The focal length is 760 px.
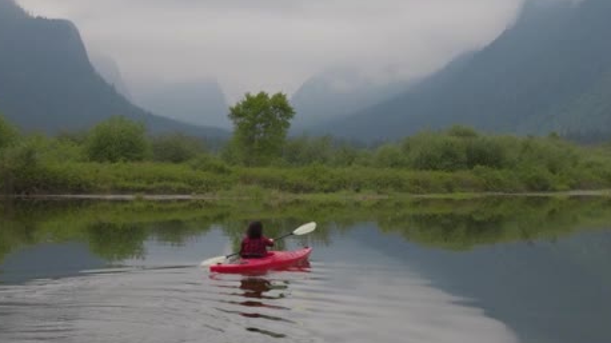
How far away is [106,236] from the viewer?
30.9 meters

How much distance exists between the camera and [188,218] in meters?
42.4

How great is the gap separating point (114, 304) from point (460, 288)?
844cm

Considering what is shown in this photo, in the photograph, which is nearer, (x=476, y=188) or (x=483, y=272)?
(x=483, y=272)

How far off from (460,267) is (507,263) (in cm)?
191

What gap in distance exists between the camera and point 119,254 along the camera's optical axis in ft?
82.3

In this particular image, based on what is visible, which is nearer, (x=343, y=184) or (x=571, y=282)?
(x=571, y=282)

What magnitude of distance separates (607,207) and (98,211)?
38.0 meters

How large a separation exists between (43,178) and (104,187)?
4915 millimetres

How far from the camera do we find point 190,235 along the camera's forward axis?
1267 inches

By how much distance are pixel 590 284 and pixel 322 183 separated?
49414 mm

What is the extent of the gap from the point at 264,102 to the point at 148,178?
17278 mm

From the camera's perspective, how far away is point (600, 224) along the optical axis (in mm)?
40901

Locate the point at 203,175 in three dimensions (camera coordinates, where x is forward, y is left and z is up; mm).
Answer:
(67588, 9005, -347)

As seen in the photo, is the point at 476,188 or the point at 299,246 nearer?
the point at 299,246

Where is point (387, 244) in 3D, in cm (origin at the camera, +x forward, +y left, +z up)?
(2938, -316, -282)

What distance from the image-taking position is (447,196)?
72.0 m

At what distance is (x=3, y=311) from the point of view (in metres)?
14.9

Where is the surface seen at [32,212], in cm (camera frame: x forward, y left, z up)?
(4552, 1611, -243)

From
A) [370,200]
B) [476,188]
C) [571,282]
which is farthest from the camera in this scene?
[476,188]

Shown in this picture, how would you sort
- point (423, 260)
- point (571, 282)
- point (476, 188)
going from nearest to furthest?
point (571, 282)
point (423, 260)
point (476, 188)

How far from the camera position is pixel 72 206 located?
52.1m

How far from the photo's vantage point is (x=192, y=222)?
39521 millimetres
